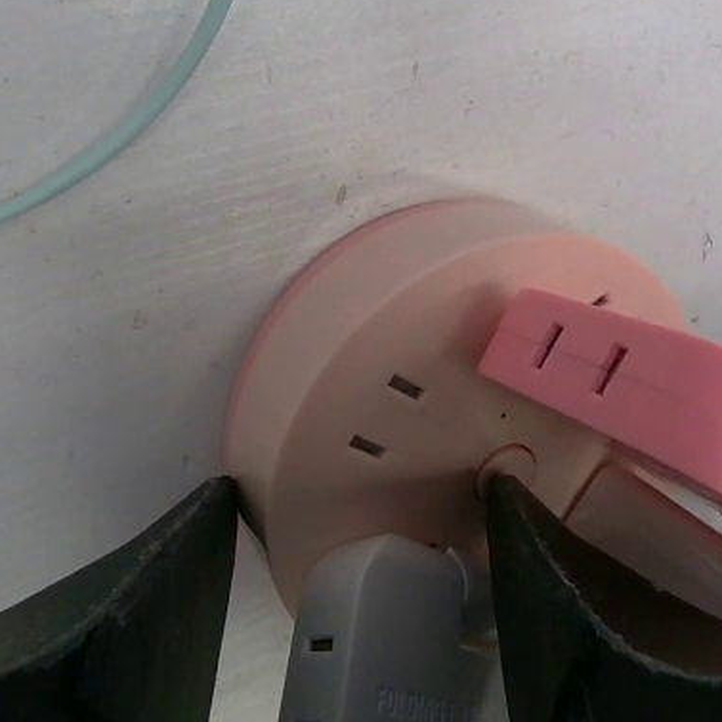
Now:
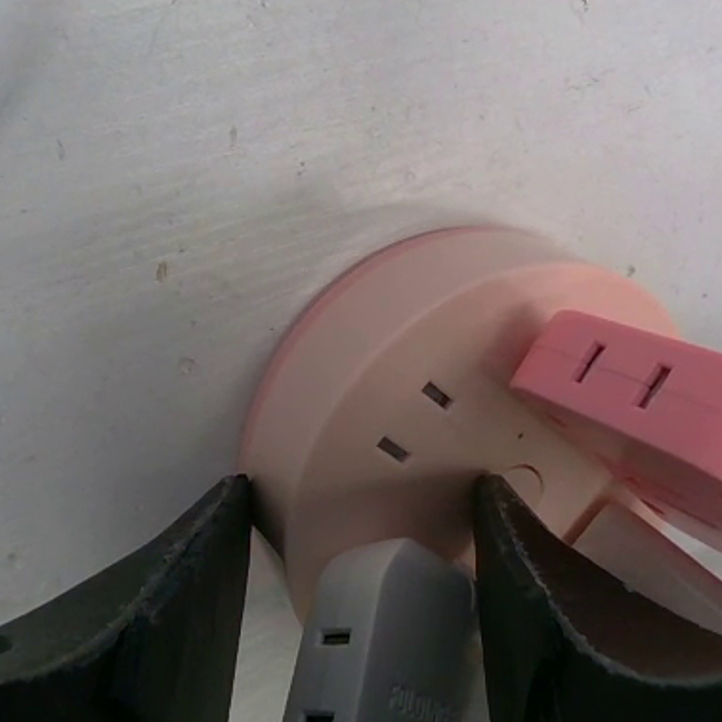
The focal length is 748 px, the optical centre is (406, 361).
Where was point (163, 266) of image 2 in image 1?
[344, 190]
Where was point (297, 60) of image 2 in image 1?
[477, 1]
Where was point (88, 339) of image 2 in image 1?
[274, 254]
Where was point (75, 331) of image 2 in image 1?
[263, 246]
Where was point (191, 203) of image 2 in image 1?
[375, 131]
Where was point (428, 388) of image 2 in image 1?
moved
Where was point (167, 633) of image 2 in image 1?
on the gripper
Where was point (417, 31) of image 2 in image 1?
out of view
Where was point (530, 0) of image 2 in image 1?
out of view
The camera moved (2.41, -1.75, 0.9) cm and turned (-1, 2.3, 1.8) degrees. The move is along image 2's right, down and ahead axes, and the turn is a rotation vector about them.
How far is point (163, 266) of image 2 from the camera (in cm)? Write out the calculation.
Same point in image 1: (344, 190)
Lens distortion: small
With the camera's turn undone = (344, 190) rotated by (1, -2.3, -1.8) degrees = (308, 178)
Disparity in x = 308 − 163 = 145 px
Pixels from centre = 308 − 406 = -98 px
Depth = (focal length × move right − pixels from centre × move ahead) ÷ disparity = (748 × 2.41 − (-98) × 0.9) ÷ 145 = (1802.68 − (-88.2)) ÷ 145 = 1890.88 ÷ 145 = 13.0 cm
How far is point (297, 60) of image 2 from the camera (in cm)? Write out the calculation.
Same point in image 1: (477, 1)
Lens distortion: small
With the camera's turn undone = (477, 1) rotated by (1, -2.3, -1.8) degrees = (436, -16)
Disparity in x = 436 − 297 = 139 px
Pixels from centre = 436 − 406 = 30 px
Depth = (focal length × move right − pixels from centre × move ahead) ÷ disparity = (748 × 2.41 − 30 × 0.9) ÷ 139 = (1802.68 − 27) ÷ 139 = 1775.68 ÷ 139 = 12.8 cm
